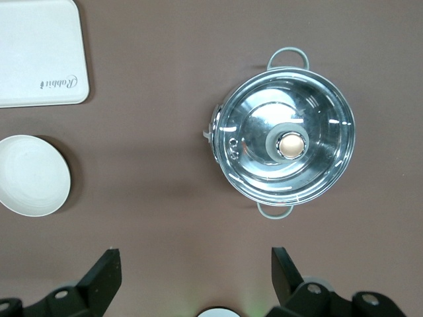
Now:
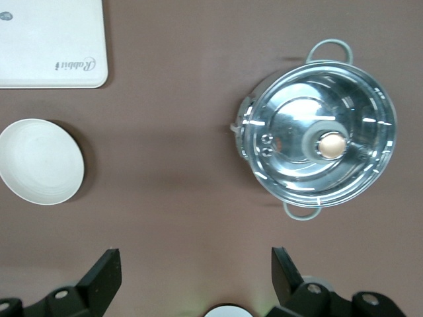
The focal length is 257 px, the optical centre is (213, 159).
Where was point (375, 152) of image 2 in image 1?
[339, 150]
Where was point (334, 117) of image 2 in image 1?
[302, 120]
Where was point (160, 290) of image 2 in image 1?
[150, 295]
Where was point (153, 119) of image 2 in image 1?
[134, 130]
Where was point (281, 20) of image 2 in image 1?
[247, 32]
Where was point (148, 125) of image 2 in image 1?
[129, 135]
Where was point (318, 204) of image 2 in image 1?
[289, 202]
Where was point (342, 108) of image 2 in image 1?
[310, 111]
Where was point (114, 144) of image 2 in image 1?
[98, 156]
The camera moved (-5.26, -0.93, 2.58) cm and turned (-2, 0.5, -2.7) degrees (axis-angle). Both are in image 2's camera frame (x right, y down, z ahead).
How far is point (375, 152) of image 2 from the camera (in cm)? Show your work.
Same point in image 1: (339, 150)
Lens distortion: small
Corrected for the turn = (339, 150) rotated by (2, -0.5, 2.7) degrees = (337, 147)
Disparity in x = 337 − 375 = -38 px
Pixels from centre = 337 − 213 = 124 px
Depth = (focal length × move right − pixels from centre × move ahead) ÷ disparity = (257 × (-5.26) − 124 × 2.58) ÷ (-38) = (-1351.82 − 319.92) ÷ (-38) = -1671.74 ÷ (-38) = 44.0 cm
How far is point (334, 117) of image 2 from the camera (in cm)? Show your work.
Same point in image 1: (302, 120)
Lens distortion: small
Corrected for the turn = (302, 120) rotated by (2, -0.5, 2.7) degrees = (302, 115)
Disparity in x = 302 − 334 = -32 px
Pixels from centre = 302 − 213 = 89 px
Depth = (focal length × move right − pixels from centre × move ahead) ÷ disparity = (257 × (-5.26) − 89 × 2.58) ÷ (-32) = (-1351.82 − 229.62) ÷ (-32) = -1581.44 ÷ (-32) = 49.4 cm
